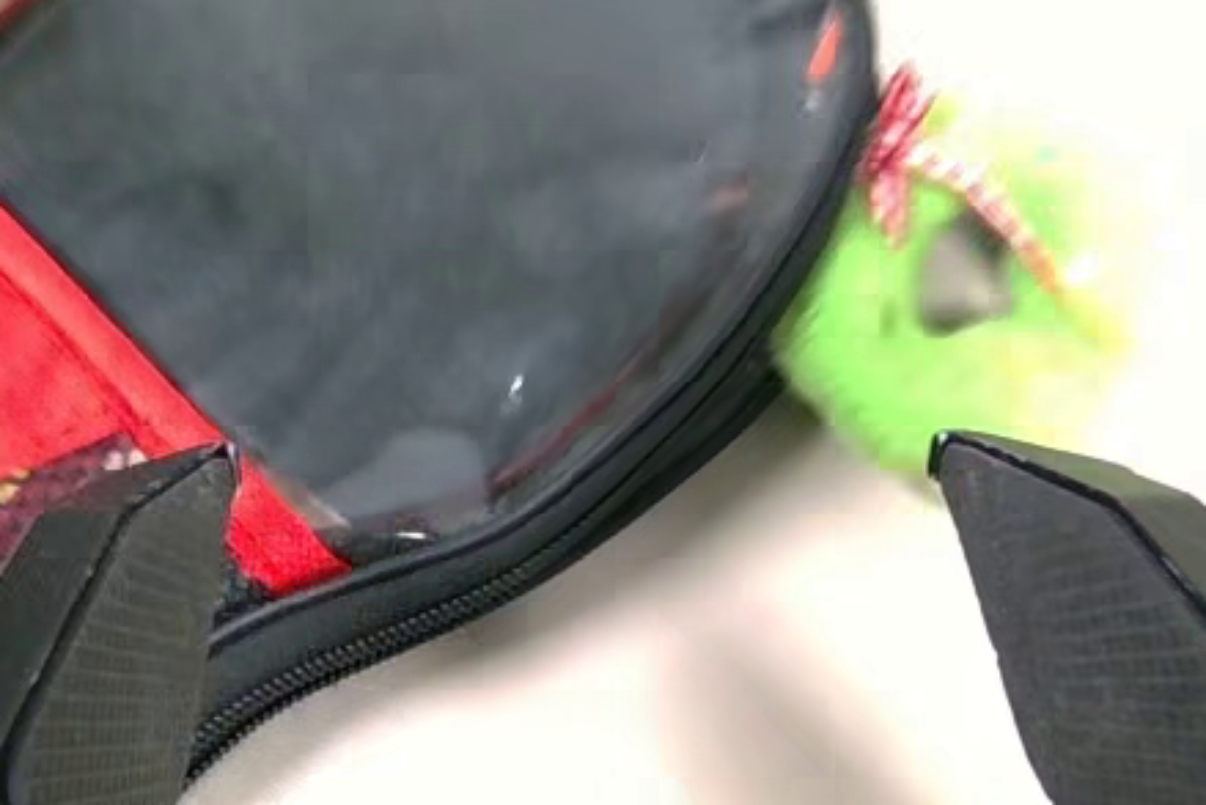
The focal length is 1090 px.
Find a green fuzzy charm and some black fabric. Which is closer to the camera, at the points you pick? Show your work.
Green fuzzy charm: pixel (913, 353), depth ≈ 15.4 cm
Black fabric: pixel (418, 127), depth ≈ 20.0 cm
Depths: 15.4 < 20.0
Closer to the camera: green fuzzy charm
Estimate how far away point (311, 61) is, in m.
0.211
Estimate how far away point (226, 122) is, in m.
0.209
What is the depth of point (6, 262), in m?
0.200
